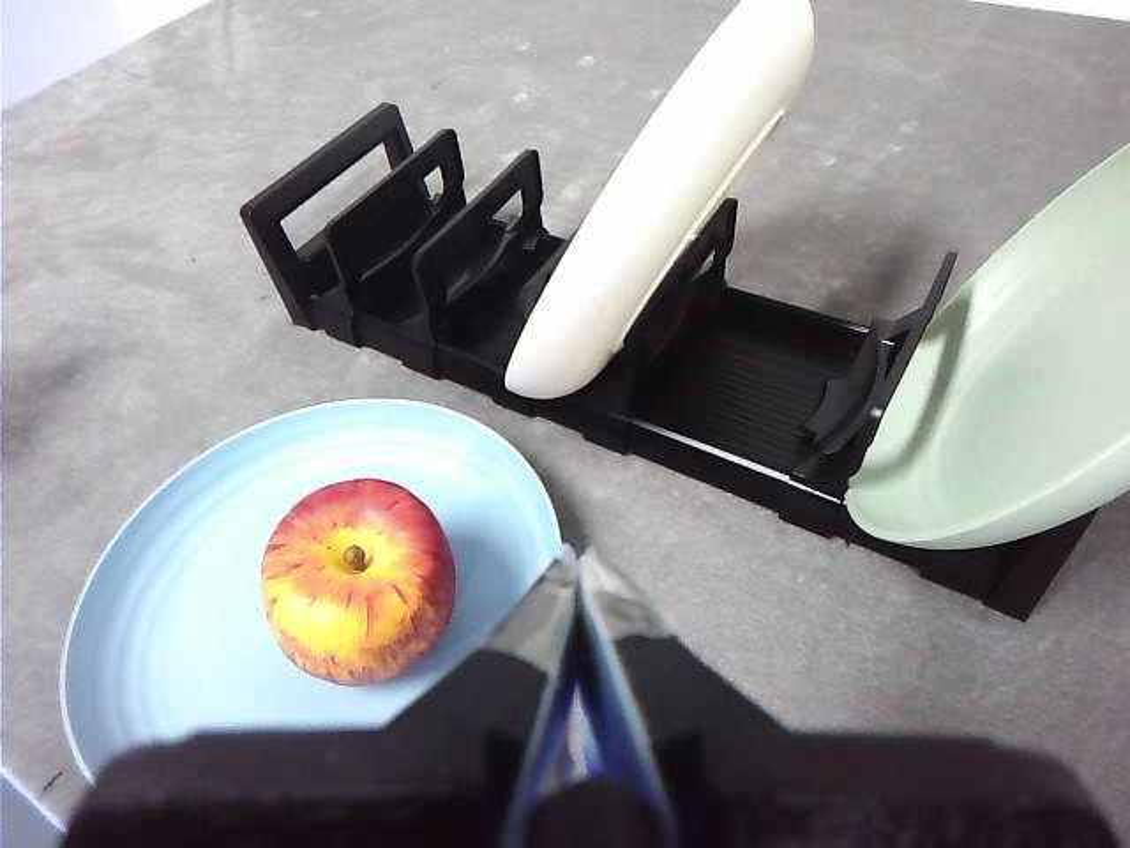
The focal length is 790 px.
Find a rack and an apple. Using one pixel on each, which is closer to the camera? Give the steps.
Rack: pixel (740, 382), depth ≈ 40.0 cm
Apple: pixel (361, 582), depth ≈ 27.5 cm
Comparison: 27.5 < 40.0
Answer: apple
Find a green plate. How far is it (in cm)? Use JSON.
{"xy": [1016, 414], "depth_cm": 30.9}
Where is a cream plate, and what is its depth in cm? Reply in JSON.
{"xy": [671, 193], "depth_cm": 25.0}
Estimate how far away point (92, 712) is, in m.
0.303
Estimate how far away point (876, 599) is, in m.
0.322
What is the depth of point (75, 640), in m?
0.319
